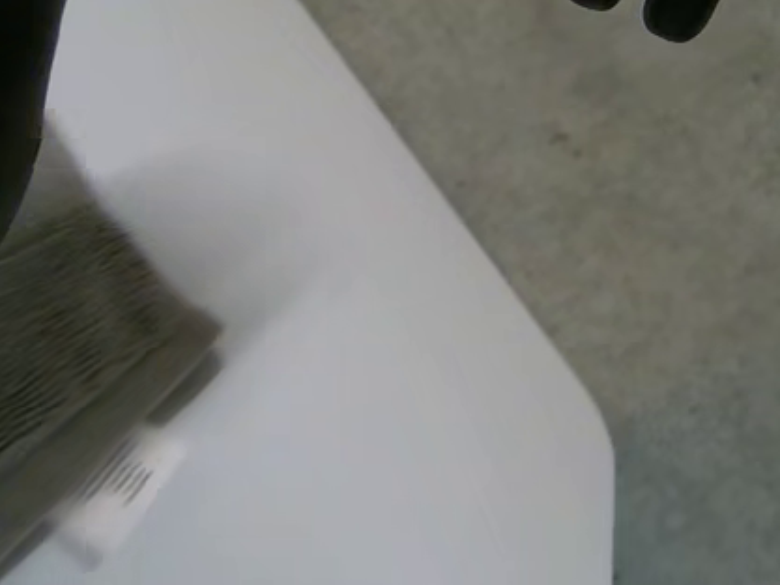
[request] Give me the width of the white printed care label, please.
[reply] 2.0 cm.
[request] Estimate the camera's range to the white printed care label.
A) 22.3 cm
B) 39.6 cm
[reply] A)
